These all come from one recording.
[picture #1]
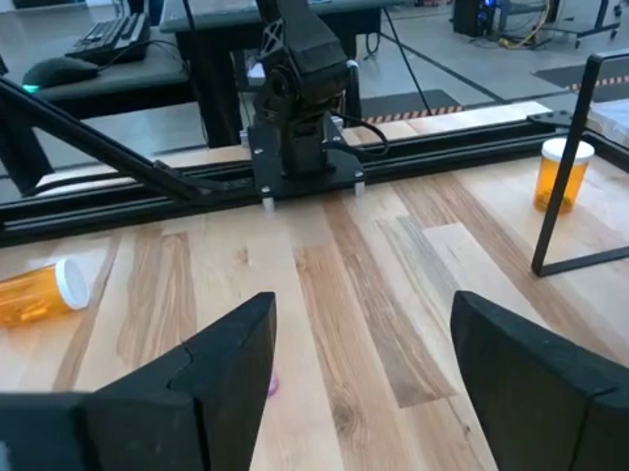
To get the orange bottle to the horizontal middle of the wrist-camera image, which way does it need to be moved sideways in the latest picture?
right

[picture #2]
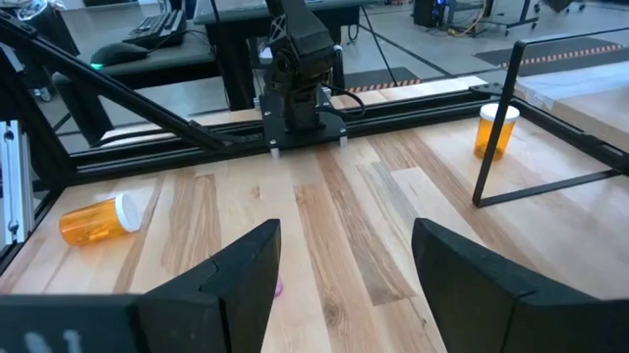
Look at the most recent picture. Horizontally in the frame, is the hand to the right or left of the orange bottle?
right

